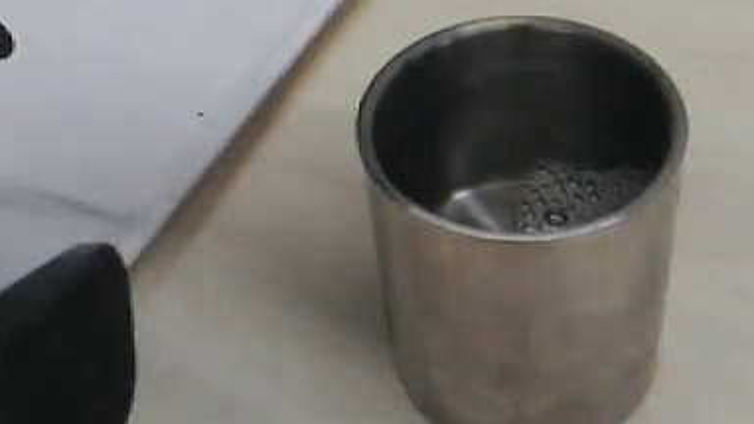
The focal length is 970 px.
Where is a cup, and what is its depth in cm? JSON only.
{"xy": [522, 141], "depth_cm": 25.3}
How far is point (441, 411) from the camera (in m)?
0.239
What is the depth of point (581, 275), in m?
0.195
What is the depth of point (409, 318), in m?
0.224
